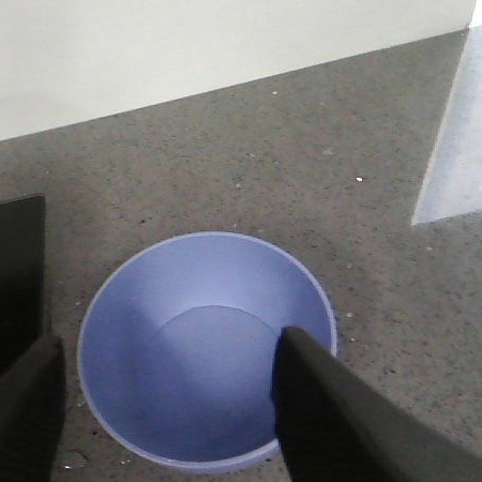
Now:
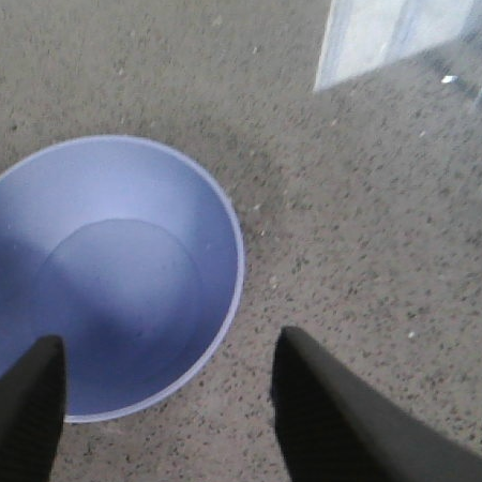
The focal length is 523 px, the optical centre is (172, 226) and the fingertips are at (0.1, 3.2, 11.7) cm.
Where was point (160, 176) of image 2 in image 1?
[265, 272]
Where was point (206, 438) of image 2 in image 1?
out of view
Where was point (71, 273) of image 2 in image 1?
[175, 347]
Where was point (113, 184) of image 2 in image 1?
[223, 275]
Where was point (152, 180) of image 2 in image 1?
[259, 275]
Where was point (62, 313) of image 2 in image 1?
[164, 379]
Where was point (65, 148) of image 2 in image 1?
[188, 239]
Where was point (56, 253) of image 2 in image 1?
[165, 328]
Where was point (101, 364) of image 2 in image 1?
[193, 430]
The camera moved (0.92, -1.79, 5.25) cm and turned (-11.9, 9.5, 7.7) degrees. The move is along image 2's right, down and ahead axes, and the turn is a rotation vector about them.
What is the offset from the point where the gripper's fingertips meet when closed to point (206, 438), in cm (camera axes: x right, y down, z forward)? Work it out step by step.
In image 1: out of view, so can't triangulate
Depth by eye ≈ 28.1 cm
Right of the camera = (x - centre x) · depth / focal length = (206 - 172) · 28.1 / 523 = 1.8 cm
Down from the camera = (y - centre y) · depth / focal length = (438 - 226) · 28.1 / 523 = 11.4 cm
From the fingertips = (right, down, depth) - fingertips = (1.8, 11.4, 28.1) - (0.1, 3.2, 11.7) = (1.7, 8.2, 16.4) cm
Would the fingertips close on that exact spot? no
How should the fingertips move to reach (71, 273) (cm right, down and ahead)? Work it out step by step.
In image 1: (175, 347)
Lens distortion: small
Without the rotation = (175, 347) rotated by (11.9, -9.5, -7.7) degrees = (97, 241)
Disparity in y = 241 - 273 = -32 px
Pixels from centre = 241 - 226 = 15 px
Depth = (focal length · move down - pixels from centre · move ahead) / disparity = (523 · (-1.79) - 15 · 5.25) / (-32) = (-936.17 - 78.75) / (-32) = -1014.92 / (-32) = 31.7 cm
Right of the camera = (x - centre x) · depth / focal length = (71 - 172) · 31.7 / 523 = -6.1 cm
Down from the camera = (y - centre y) · depth / focal length = (273 - 226) · 31.7 / 523 = 2.8 cm
From the fingertips = (right, down, depth) - fingertips = (-6.1, 2.8, 31.7) - (0.1, 3.2, 11.7) = (-6.2, -0.4, 20.0) cm
Would the fingertips close on that exact spot? no
